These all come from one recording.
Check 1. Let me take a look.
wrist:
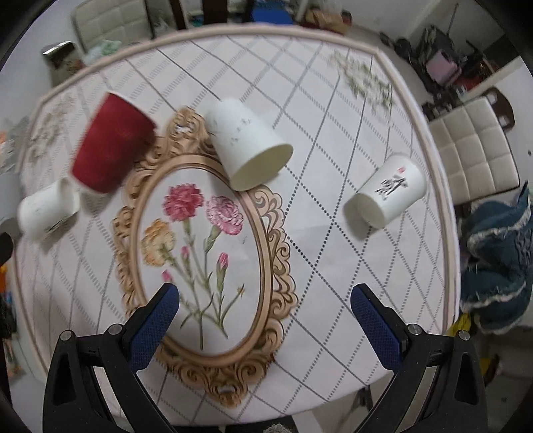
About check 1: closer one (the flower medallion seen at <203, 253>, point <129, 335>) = Point <129, 335>
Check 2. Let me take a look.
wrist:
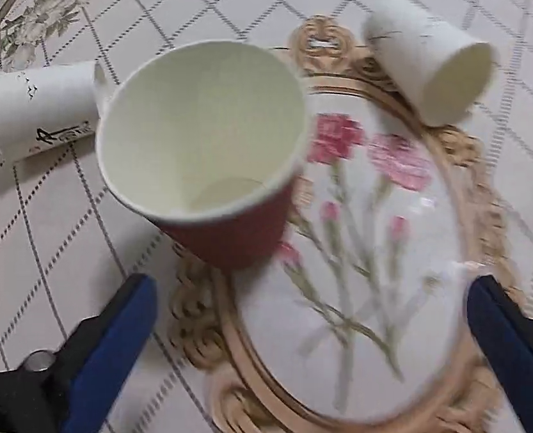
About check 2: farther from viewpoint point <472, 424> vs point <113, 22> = Point <113, 22>
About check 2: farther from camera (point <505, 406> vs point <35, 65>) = Point <35, 65>
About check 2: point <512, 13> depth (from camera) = 32 cm
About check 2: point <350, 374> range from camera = 20 cm
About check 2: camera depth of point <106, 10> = 36 cm
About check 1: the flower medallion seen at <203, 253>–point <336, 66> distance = 40 cm
